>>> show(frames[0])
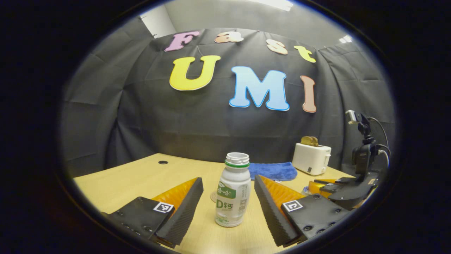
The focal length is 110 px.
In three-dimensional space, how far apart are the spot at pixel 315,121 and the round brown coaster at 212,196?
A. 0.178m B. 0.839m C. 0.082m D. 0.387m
B.

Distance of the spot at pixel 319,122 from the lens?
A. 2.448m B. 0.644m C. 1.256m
B.

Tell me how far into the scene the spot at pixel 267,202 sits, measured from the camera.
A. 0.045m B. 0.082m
B.

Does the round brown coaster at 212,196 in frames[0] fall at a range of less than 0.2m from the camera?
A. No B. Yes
A.

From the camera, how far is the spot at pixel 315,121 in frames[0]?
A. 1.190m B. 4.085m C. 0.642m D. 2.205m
C.

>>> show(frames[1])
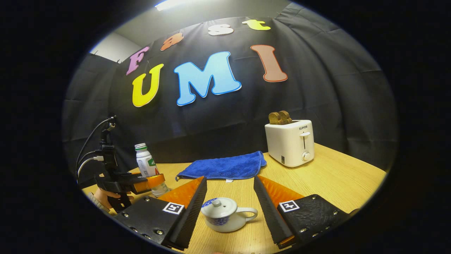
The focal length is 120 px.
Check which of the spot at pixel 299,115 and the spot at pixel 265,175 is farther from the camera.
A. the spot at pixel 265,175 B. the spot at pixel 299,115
B.

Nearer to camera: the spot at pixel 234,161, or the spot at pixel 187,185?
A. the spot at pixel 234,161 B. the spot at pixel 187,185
B.

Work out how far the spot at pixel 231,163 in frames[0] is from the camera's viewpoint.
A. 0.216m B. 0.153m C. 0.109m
B.

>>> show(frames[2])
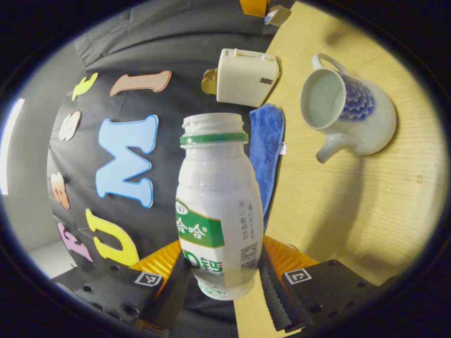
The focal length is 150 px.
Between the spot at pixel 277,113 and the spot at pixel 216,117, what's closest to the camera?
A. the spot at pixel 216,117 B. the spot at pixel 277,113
A.

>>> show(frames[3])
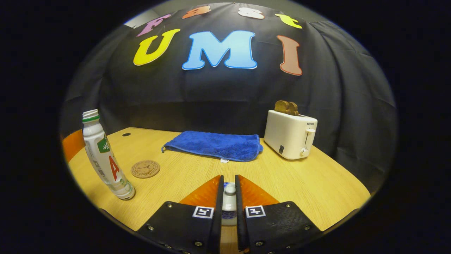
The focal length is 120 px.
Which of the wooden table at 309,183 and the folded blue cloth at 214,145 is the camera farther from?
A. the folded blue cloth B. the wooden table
A.

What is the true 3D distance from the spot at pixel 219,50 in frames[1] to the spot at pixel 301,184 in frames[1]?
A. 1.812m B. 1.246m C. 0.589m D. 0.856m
D.

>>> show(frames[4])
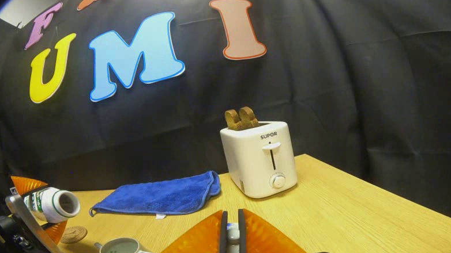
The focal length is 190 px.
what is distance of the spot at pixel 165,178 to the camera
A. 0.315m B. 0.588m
B.

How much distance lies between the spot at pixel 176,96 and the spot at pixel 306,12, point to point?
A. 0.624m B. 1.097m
A.

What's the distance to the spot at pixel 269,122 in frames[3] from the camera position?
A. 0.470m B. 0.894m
A.

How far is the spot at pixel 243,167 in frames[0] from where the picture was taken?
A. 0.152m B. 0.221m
A.

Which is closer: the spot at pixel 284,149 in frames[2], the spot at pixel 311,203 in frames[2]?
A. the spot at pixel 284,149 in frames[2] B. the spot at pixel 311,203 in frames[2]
B.

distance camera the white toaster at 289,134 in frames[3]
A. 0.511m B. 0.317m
B.

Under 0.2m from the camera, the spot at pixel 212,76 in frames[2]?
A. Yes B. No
B.

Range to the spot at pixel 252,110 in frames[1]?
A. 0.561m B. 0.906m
A.

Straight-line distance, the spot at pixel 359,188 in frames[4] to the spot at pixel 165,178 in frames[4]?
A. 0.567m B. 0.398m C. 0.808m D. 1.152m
A.

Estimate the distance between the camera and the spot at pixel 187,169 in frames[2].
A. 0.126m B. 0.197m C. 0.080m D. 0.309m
C.

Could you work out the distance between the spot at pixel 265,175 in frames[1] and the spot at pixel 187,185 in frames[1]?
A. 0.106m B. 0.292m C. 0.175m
B.

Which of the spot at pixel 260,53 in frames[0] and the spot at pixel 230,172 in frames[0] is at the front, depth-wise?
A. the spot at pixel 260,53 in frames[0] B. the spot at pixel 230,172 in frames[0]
B.

